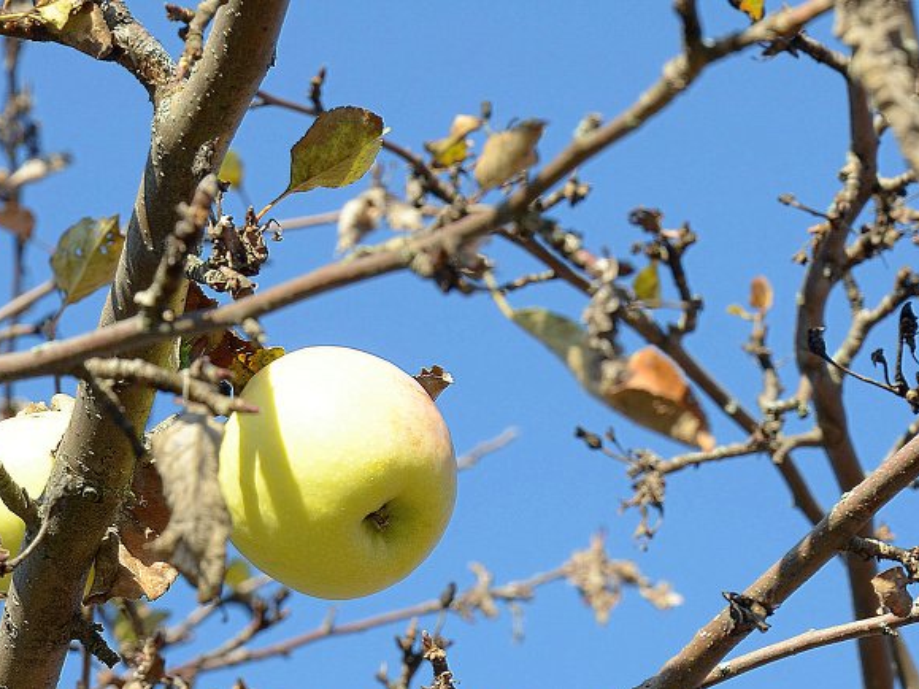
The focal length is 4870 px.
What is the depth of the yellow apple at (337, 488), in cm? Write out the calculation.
Endpoints: (337, 345), (337, 601)
Physical size ≈ 7.1 cm
Apparent size = 601 − 345 = 256 px
Depth = focal length × physical size ÷ apparent size = 4870 × 7.1 ÷ 256 = 135.1 cm
